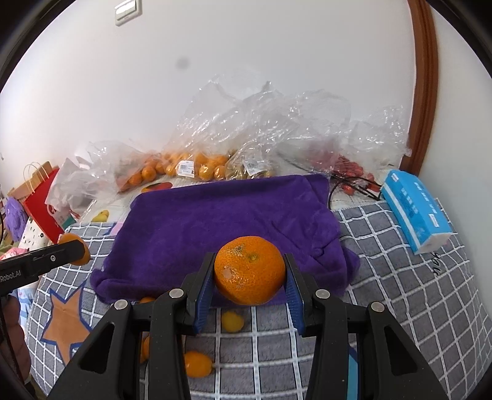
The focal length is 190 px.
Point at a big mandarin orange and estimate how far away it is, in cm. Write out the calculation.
Location: (250, 266)
Edges: (214, 270), (285, 270)
Size in the image = 285 − 214 = 71 px
Real size ≈ 3.8 cm
Depth = focal length × real size ÷ size in the image = 190 × 3.8 ÷ 71 = 10.2 cm
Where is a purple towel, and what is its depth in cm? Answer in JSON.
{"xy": [166, 235], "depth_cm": 29.5}
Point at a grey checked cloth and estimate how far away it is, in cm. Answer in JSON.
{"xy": [262, 361], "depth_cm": 15.3}
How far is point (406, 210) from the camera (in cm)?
23.7
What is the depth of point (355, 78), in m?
0.33
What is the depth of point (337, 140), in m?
0.29
